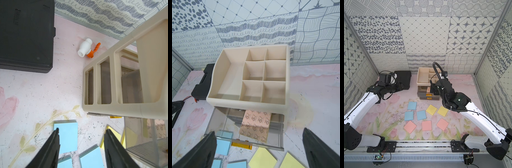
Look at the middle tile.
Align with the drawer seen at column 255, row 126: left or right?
left

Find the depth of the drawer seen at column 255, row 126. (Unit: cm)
25.6

